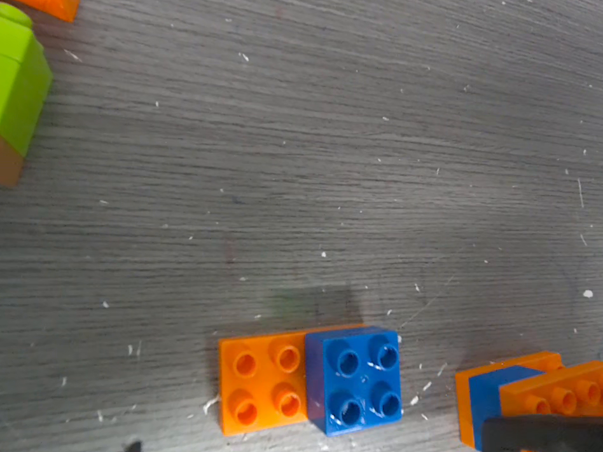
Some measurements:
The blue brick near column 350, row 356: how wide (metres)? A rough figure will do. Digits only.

0.03

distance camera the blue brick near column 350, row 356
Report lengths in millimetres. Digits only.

152

